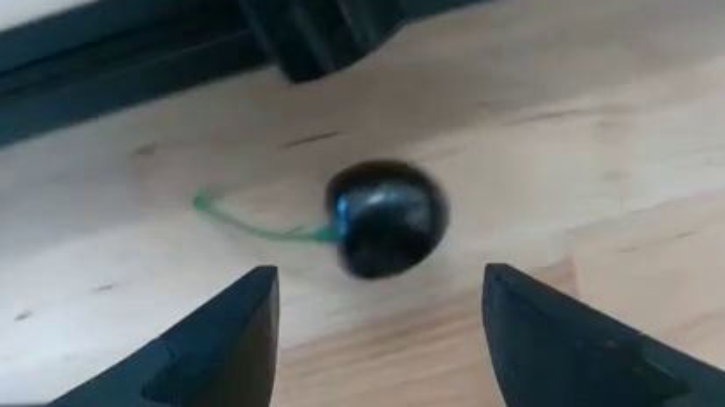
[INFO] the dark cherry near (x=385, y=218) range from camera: 11 centimetres
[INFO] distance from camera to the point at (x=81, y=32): 10 centimetres
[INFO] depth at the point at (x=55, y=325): 14 centimetres
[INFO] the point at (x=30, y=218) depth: 13 centimetres
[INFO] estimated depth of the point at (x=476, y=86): 13 centimetres
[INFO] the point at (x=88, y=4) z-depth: 10 centimetres
